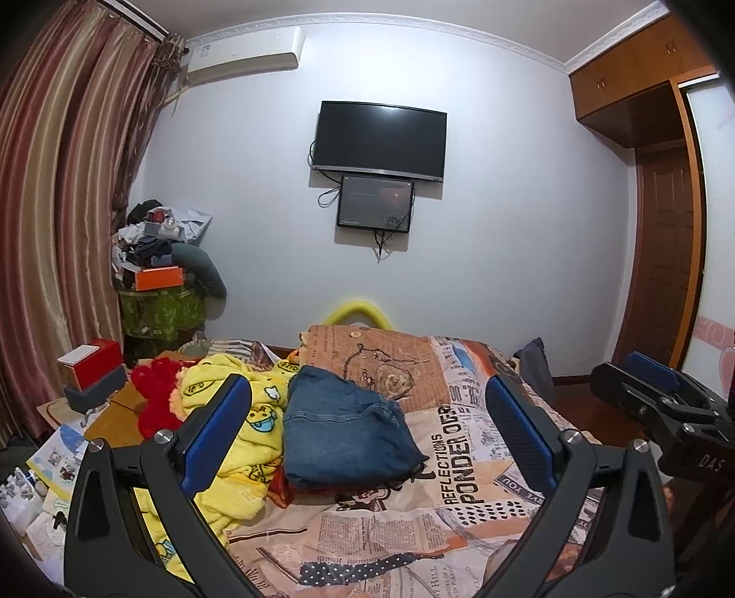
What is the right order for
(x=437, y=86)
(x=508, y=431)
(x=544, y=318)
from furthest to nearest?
(x=544, y=318)
(x=437, y=86)
(x=508, y=431)

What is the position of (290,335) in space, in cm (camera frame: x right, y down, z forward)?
(-46.5, 23.3, 165.2)

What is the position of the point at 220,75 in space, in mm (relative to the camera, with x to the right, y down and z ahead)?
(-984, -1478, 1259)

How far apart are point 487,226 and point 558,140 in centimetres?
89.7

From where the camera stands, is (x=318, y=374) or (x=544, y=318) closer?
(x=318, y=374)

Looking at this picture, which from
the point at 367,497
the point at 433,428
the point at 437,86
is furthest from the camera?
the point at 437,86

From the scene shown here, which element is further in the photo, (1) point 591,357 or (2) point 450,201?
(1) point 591,357

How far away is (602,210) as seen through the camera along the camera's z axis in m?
1.477

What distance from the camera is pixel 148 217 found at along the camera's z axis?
3.945 ft

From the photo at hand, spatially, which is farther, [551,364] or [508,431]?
[551,364]

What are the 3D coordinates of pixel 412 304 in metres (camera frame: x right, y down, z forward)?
(0.258, 0.048, 1.618)

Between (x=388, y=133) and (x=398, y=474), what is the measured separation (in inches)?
59.22

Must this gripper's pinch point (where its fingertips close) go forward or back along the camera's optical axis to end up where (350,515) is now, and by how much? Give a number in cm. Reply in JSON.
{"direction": "forward", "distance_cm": 20.4}

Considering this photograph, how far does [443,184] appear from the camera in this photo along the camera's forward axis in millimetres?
1465

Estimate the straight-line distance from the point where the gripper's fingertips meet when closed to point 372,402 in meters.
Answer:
0.435

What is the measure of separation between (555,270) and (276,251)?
1.773 m

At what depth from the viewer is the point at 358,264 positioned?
61.69 inches

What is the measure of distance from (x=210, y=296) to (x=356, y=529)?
1.632 meters

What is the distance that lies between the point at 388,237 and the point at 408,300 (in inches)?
14.74

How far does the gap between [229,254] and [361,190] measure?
86.1cm

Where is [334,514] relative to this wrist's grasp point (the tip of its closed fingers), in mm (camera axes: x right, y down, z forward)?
(-50, 301, 206)

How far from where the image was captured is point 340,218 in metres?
1.436

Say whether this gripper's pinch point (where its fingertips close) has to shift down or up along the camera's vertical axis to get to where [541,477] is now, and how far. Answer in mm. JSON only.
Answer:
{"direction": "down", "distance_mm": 25}

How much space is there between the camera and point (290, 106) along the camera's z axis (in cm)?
135.7

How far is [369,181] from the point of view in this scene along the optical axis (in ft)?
4.569

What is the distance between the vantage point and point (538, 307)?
1628 millimetres

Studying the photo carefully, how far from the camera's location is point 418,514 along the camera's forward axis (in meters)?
0.326
